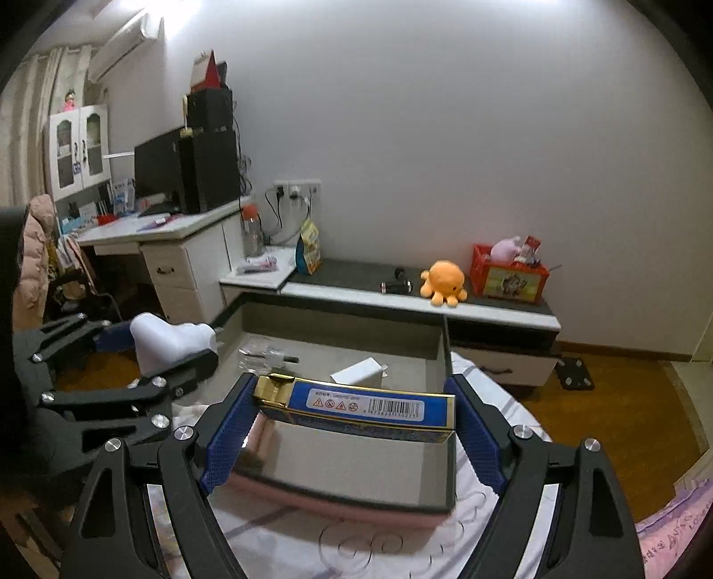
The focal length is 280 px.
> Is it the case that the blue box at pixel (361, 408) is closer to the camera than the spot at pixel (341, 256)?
yes
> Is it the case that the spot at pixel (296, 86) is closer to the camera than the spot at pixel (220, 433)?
no
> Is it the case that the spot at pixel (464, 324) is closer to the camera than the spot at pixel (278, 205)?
yes
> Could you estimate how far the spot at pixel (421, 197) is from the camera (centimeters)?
112.8 cm
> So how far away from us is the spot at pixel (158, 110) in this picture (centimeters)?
108.0 cm
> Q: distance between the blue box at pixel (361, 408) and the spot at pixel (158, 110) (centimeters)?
203.1 cm
